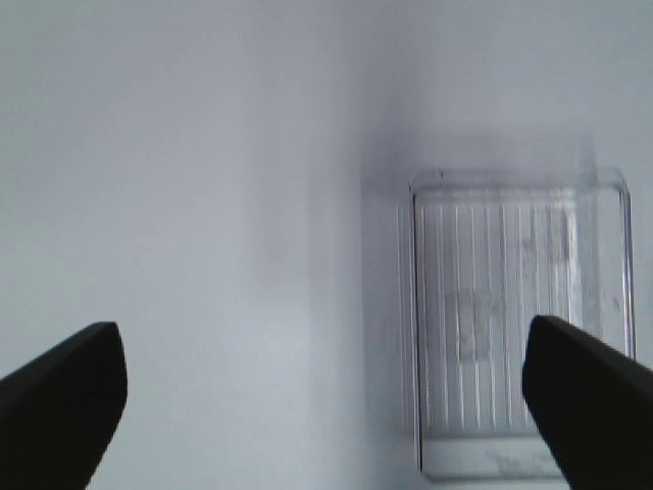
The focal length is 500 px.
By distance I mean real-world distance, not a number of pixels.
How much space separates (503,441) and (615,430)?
301mm

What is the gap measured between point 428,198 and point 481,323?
0.316 ft

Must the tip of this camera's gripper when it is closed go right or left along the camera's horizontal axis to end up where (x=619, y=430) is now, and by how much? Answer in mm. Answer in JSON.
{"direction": "right", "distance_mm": 51}

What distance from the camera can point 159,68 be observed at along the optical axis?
367 mm

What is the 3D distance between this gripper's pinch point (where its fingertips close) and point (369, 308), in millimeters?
243

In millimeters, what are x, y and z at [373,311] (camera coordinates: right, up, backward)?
(35, -64, -359)

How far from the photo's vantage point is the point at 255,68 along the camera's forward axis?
36.8 cm

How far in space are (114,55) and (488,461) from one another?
393mm

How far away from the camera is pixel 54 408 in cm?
9.1

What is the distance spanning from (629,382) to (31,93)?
0.402 metres

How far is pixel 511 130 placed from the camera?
1.202 ft

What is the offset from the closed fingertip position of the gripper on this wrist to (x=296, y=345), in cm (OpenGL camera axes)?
(-2.0, -5.5, -23.7)

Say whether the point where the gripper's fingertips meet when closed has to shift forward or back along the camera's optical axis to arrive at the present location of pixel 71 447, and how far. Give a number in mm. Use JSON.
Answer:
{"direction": "back", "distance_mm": 23}

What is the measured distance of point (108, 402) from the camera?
0.365ft

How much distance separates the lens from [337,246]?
1.186 ft

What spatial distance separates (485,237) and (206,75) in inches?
9.17

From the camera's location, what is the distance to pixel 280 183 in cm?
36.3

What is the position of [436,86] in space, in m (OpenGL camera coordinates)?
(0.081, 0.099, -0.368)

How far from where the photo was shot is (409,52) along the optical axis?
1.210ft

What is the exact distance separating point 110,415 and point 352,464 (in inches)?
11.08

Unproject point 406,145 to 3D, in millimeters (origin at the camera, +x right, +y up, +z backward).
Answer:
(60, 56, -365)

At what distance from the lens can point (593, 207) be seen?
0.363m
